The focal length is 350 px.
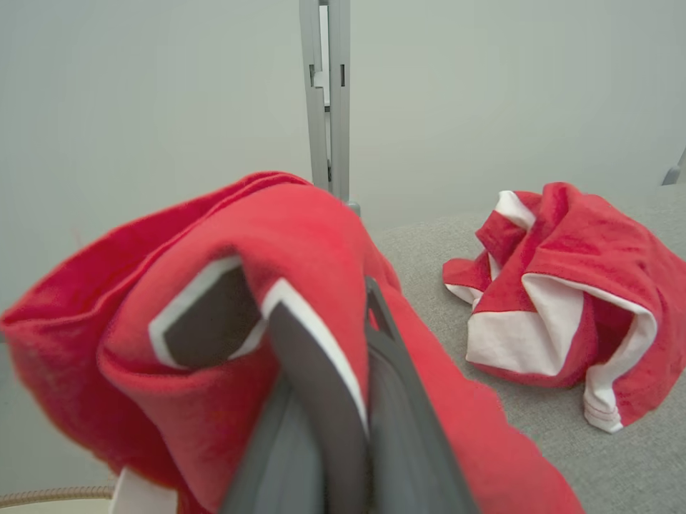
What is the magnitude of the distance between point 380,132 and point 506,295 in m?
0.541

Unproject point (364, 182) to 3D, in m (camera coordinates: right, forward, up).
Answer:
(0.044, 0.746, 0.158)

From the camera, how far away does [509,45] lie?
666mm

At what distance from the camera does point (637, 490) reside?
0.176m

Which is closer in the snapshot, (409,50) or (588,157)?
(409,50)

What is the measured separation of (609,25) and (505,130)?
277 mm

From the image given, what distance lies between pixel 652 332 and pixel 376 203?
2.060 ft

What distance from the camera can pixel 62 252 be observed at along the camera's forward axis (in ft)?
2.153

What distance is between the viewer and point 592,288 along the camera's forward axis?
0.184m

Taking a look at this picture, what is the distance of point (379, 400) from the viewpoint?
0.212 feet

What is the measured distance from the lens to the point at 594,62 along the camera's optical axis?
72.4 cm

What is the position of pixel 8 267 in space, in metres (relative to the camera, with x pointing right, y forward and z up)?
(-0.649, 0.647, -0.020)

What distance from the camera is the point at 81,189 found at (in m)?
0.612

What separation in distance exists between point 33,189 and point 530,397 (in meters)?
0.787

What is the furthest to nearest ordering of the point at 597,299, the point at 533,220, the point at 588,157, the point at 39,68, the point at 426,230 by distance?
the point at 588,157 → the point at 39,68 → the point at 426,230 → the point at 533,220 → the point at 597,299

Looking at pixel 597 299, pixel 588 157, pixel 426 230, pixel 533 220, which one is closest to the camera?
pixel 597 299

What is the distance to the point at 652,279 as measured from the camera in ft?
0.682

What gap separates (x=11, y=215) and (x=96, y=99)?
27.3cm

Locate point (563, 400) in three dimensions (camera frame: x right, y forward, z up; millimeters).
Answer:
(138, 220, -90)

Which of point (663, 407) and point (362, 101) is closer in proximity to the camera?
point (663, 407)

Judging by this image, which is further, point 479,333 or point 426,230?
point 426,230

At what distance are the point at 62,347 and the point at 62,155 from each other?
0.681m

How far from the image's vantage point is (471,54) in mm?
659
